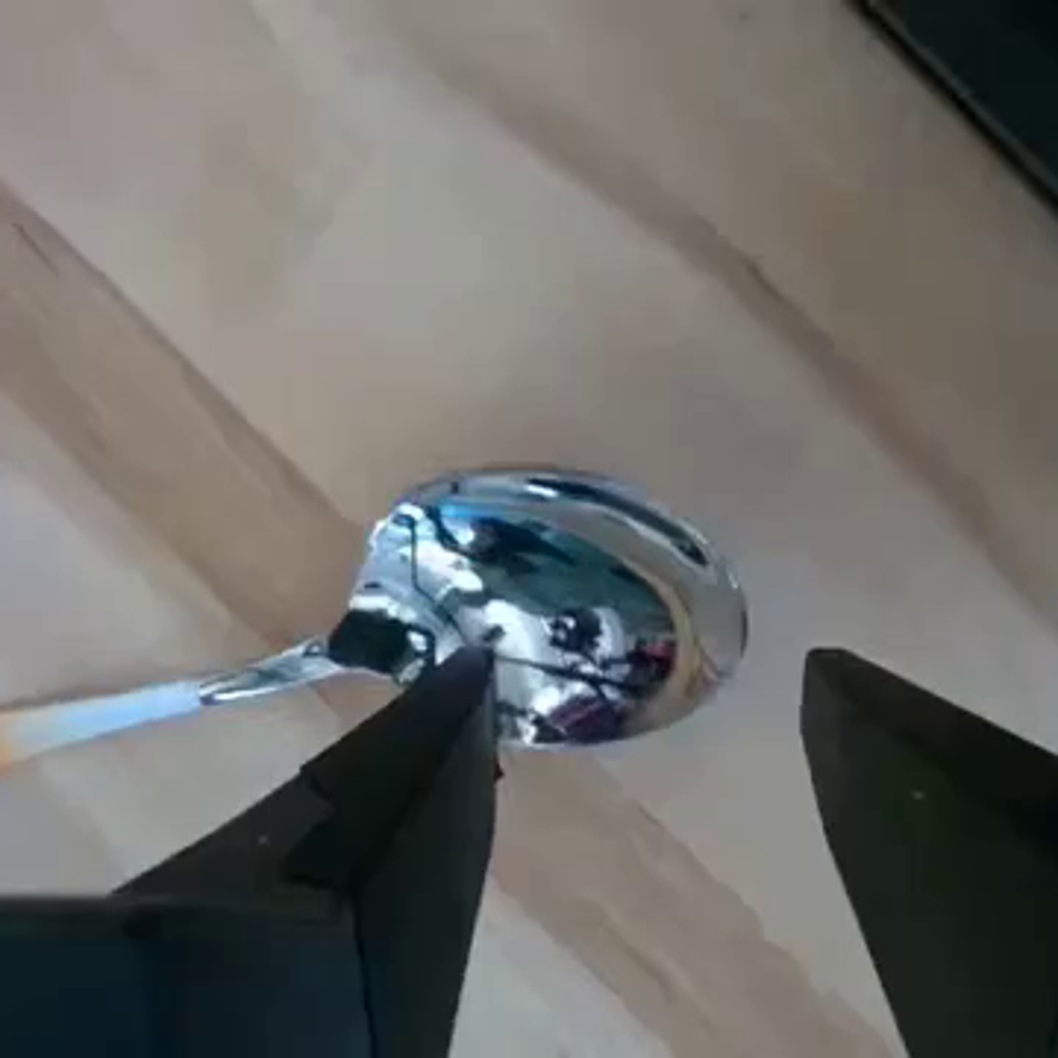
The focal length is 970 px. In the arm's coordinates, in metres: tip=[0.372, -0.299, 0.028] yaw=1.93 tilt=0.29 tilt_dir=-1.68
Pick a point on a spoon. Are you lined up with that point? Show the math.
Spoon: pixel (551, 624)
Going straight down, the gripper lands at: (688, 643)
Error right in the picture ≈ -0.018 m
Error up in the picture ≈ 0.003 m
Picture right, in the arm's axes = (cos(yaw), sin(yaw)) = (cos(1.93), sin(1.93)) = (-0.352, 0.936)
Picture up, in the arm's axes = (-sin(yaw), cos(yaw)) = (-0.936, -0.352)
Move = error right × picture right + error up × picture up = -0.018 × (-0.352, 0.936) + 0.003 × (-0.936, -0.352) = (0.004, -0.018) m
New position = tip + move = (0.372, -0.299) + (0.004, -0.018) = (0.376, -0.317) m
Length of the move = √(0.004² + (-0.018)²) = 0.018 m
Lined up (within 0.02 m)? 0.018 < 0.02, so yes
